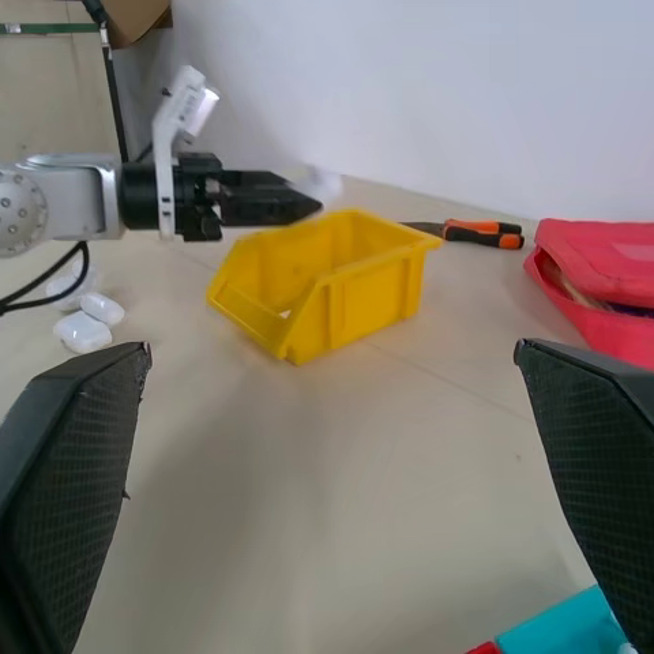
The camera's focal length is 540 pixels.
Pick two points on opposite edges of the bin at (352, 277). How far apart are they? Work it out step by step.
Real size ~ 19.2 cm
Edge pixels: (222, 314), (427, 257)
Size in pixels = sqrt((427 - 222)**2 + (314 - 257)**2) = 213 px
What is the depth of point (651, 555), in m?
0.06
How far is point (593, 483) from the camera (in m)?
0.08
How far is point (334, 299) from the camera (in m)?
0.43
